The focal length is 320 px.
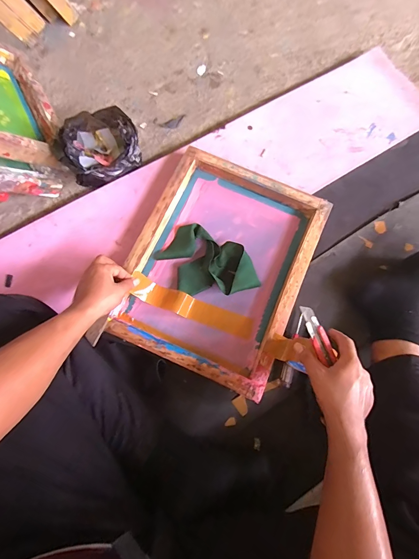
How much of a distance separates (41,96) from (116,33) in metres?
0.297

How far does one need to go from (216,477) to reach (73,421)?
25.1cm

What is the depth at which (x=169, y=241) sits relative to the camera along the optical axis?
711mm

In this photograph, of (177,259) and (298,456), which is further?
(177,259)

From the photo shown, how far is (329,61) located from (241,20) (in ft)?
0.921

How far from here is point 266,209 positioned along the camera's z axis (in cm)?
74.4

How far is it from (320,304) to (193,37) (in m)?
0.806

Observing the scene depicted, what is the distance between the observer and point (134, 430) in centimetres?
54.6

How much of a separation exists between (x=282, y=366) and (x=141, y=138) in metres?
0.638

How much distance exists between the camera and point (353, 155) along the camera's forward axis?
2.585ft

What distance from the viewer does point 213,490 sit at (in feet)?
1.697

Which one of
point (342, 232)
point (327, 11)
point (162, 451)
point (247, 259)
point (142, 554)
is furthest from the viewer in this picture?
point (327, 11)

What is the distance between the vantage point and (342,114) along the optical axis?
0.809 m

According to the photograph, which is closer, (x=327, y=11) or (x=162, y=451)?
(x=162, y=451)

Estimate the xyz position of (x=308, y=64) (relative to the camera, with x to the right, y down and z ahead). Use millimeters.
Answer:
(273, -592, 881)

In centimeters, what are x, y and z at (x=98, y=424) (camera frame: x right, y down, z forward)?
(-17.8, 23.3, 51.3)

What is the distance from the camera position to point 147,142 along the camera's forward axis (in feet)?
2.635

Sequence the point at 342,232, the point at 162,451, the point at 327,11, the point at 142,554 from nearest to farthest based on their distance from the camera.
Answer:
the point at 142,554
the point at 162,451
the point at 342,232
the point at 327,11

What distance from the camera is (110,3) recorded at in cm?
89.5

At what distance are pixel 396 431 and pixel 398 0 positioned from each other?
1201mm

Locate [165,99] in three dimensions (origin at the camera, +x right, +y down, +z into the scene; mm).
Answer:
(-114, -468, 830)

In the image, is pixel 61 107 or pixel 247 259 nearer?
pixel 247 259

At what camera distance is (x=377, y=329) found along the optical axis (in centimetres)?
63.8
